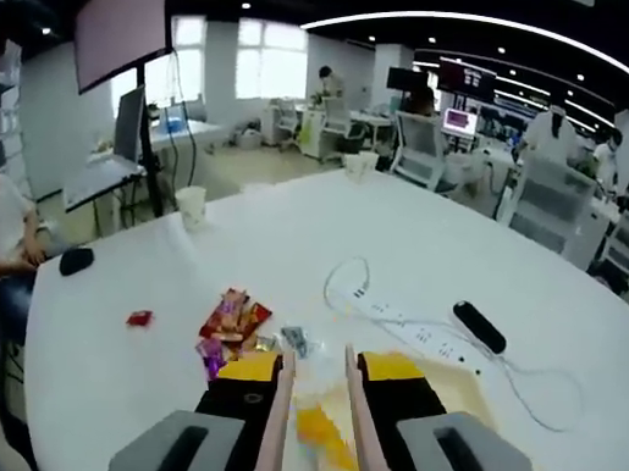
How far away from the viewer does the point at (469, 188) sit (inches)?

73.6 in.

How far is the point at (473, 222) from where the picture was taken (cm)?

66.8 cm.

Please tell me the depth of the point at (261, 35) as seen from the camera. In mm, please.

3818 mm.

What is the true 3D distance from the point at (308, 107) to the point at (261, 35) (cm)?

200.0 cm.

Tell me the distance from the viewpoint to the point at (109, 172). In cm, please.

60.2 cm.

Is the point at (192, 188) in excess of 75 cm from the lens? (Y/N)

N.

